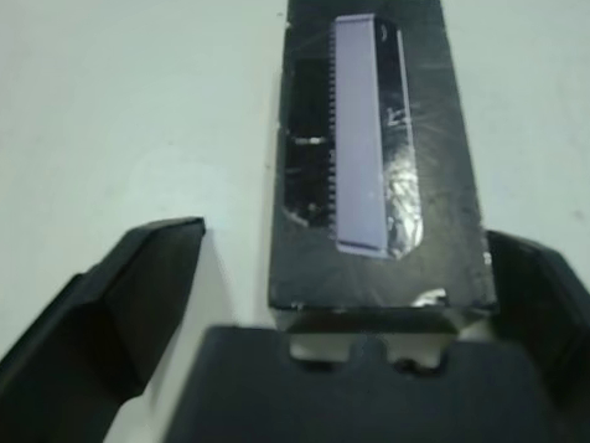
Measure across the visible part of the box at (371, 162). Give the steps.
Real span ≈ 5.1 cm
Edges: (277, 162), (470, 162)
Span in pixels = 470 - 277 = 193 px
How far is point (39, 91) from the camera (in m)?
0.144
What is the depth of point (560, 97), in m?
0.150
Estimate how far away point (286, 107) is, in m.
0.104
